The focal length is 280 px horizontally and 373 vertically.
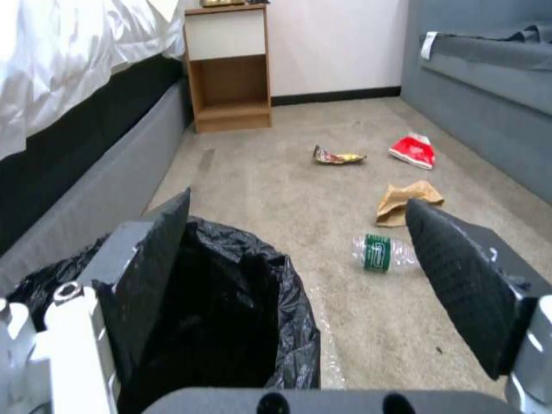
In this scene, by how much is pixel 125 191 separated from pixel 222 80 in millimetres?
1021

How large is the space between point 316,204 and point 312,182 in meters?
0.129

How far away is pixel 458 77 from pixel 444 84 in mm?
121

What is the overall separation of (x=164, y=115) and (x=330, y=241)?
0.787m

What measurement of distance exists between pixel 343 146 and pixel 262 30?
553 mm

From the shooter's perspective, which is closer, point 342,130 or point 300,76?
point 342,130

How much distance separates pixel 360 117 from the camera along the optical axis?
4.970 feet

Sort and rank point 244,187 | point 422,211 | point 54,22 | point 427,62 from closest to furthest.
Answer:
point 422,211 → point 54,22 → point 244,187 → point 427,62

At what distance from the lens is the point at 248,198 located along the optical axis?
95.3 centimetres

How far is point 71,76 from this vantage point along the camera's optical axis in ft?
1.797

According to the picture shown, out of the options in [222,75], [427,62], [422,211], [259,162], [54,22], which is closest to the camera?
[422,211]

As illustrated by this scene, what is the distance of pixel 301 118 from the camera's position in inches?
61.54

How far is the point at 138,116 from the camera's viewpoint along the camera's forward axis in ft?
3.259

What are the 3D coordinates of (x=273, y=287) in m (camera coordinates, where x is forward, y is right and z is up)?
(0.271, -0.002, -0.058)

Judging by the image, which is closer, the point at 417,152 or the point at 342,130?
the point at 417,152

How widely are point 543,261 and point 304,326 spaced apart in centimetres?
75.2

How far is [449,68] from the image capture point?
1.201 metres

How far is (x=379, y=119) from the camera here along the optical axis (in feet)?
4.806

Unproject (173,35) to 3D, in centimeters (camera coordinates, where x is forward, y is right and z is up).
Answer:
(112.0, -40.9, 51.6)

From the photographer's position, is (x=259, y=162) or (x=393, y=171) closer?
(x=393, y=171)

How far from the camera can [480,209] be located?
2.705 ft

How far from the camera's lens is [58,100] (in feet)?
1.702

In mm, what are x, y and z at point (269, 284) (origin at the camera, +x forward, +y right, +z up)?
(276, -6, -58)
